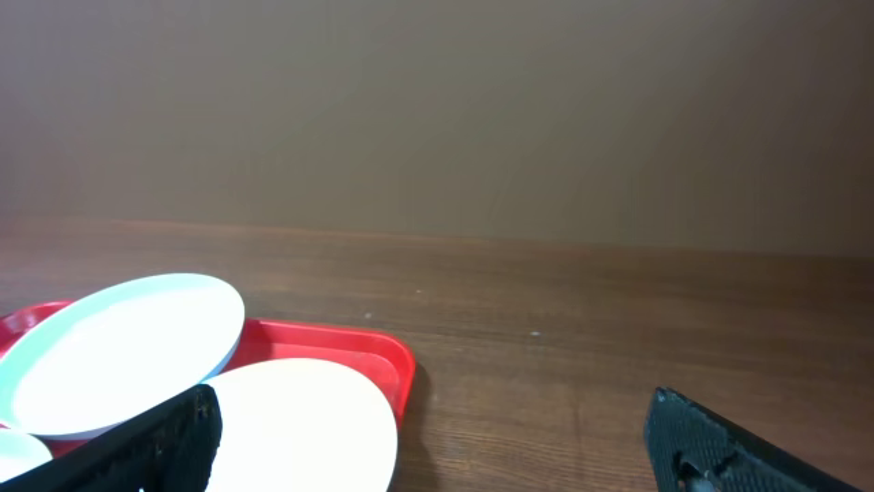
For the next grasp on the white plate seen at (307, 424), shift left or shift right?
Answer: left
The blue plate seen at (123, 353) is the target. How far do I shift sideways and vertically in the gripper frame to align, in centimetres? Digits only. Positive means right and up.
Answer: -27.0, -17.3
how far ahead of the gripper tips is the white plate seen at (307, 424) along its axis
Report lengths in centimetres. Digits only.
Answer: 16.1
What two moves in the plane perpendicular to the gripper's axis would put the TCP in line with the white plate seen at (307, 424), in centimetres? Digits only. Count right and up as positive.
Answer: -9.0, -17.7
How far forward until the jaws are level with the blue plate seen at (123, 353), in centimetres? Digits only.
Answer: 23.3
